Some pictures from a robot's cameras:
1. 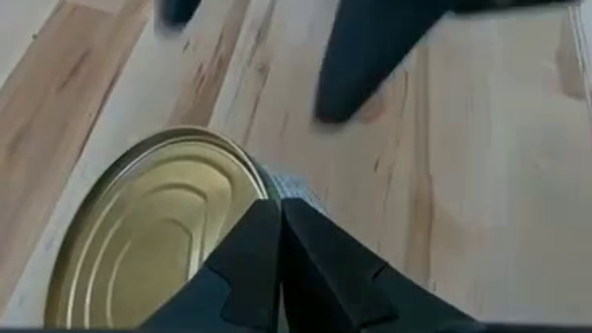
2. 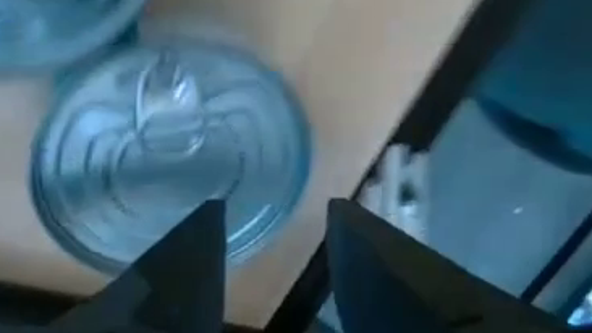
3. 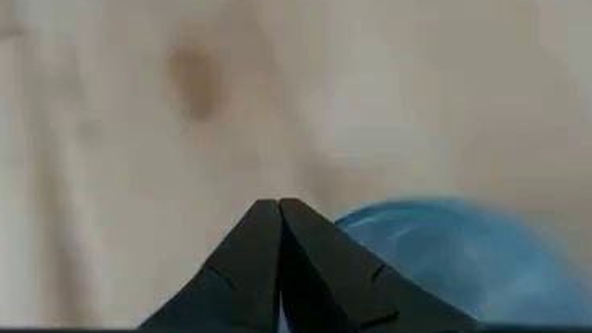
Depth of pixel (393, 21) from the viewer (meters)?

0.189

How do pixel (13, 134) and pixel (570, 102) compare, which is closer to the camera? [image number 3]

pixel (570, 102)

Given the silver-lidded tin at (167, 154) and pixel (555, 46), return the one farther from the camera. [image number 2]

pixel (555, 46)

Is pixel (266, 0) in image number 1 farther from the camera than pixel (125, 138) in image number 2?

Yes.

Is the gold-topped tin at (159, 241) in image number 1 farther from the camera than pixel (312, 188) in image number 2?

No.

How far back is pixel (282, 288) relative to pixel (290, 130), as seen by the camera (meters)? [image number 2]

0.081

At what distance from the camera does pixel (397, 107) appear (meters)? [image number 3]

0.184

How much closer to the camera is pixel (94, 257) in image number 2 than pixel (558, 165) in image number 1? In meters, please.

0.095

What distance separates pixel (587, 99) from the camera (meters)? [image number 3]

0.174

